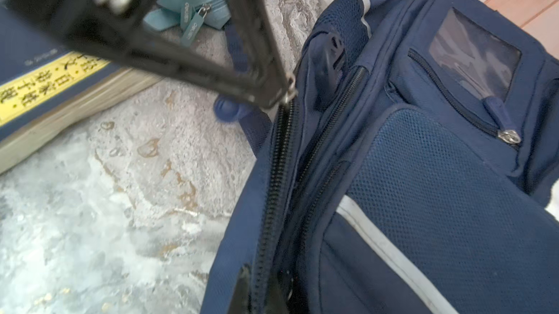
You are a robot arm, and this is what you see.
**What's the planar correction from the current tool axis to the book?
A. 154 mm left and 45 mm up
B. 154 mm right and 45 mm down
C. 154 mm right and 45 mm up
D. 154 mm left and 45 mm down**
A

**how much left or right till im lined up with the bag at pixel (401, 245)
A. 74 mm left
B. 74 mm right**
B

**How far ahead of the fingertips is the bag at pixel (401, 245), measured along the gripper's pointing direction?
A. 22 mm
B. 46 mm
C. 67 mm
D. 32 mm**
A

